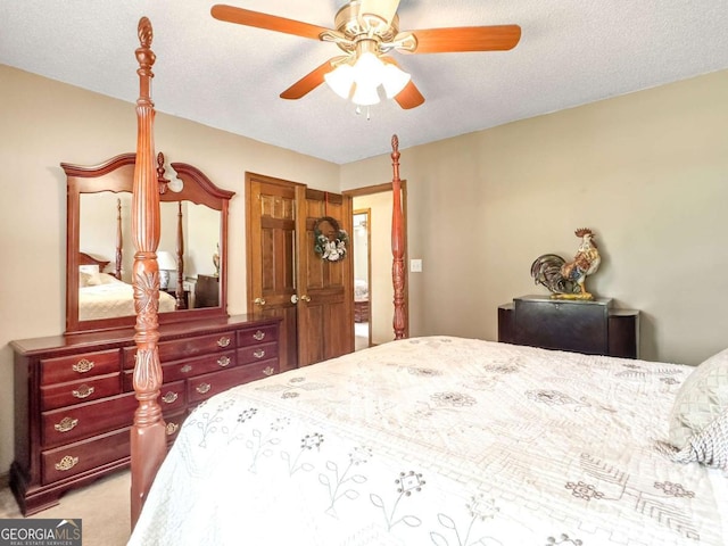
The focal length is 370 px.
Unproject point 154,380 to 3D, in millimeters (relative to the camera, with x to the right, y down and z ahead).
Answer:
(-770, 394, 1369)

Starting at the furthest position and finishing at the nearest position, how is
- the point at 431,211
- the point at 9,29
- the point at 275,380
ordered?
the point at 431,211
the point at 9,29
the point at 275,380

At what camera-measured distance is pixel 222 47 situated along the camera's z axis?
6.44ft

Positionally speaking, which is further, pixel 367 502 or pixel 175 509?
pixel 175 509

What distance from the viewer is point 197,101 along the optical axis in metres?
2.62

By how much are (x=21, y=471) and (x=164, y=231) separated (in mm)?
1660

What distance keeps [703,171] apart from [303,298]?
3.15 metres

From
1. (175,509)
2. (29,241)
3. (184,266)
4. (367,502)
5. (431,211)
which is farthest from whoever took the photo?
(431,211)

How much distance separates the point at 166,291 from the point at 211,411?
1.95m

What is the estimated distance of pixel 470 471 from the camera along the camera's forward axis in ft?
2.61

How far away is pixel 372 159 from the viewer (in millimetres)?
4031

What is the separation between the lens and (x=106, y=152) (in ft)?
8.31

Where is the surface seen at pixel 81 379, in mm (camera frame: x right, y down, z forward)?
(-1525, 574, 2014)

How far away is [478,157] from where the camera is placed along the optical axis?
3312 millimetres

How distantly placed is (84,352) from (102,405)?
320mm

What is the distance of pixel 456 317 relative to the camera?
346 cm

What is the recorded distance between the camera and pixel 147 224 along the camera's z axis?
4.49ft

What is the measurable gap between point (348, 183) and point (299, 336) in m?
1.81

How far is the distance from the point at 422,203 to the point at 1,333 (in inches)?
127

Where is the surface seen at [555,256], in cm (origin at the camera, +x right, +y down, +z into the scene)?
(147, -13, 287)

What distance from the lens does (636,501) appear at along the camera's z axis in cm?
69

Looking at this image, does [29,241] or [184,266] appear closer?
[29,241]
